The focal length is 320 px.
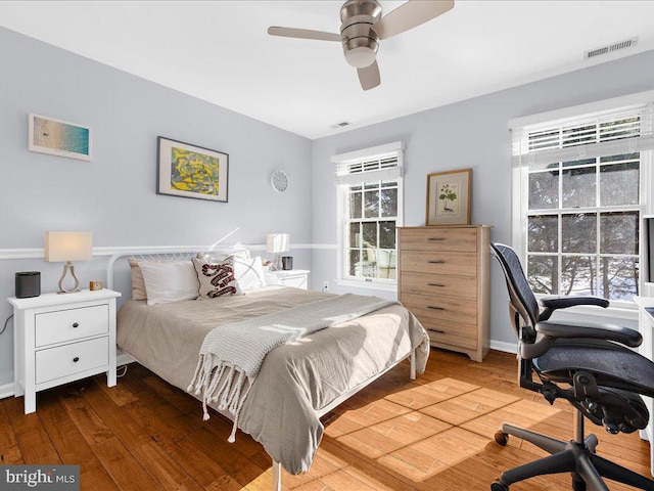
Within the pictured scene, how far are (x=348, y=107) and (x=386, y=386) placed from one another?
3018 mm

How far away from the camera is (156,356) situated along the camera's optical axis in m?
2.15

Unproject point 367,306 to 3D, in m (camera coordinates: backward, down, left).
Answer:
(-2.41, 0.46, -0.30)

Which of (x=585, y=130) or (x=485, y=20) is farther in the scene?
(x=585, y=130)

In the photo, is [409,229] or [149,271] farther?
[409,229]

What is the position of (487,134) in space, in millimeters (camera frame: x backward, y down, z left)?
(-3373, -1168, -1695)

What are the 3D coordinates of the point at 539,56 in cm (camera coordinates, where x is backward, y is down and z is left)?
(-273, -161, -181)

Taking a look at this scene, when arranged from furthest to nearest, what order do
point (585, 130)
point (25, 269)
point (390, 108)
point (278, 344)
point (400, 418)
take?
point (390, 108) > point (585, 130) > point (25, 269) > point (400, 418) > point (278, 344)

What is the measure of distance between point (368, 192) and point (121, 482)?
3.79 meters

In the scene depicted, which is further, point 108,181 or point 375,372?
point 108,181

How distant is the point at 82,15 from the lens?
224 centimetres

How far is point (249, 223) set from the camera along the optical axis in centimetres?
406

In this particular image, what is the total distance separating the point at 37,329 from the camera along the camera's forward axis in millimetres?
2137

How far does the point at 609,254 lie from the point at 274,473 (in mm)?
3214

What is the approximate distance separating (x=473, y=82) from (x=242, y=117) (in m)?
2.63

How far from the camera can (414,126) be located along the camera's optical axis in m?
3.90

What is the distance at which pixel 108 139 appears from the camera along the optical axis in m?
2.85

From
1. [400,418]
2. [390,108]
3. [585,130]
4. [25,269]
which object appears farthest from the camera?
[390,108]

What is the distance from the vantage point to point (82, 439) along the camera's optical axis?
1.85 meters

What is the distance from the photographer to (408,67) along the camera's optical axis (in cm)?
288

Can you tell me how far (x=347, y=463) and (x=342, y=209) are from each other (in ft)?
11.3

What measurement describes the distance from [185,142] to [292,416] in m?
3.02

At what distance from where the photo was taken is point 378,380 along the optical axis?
8.69 feet
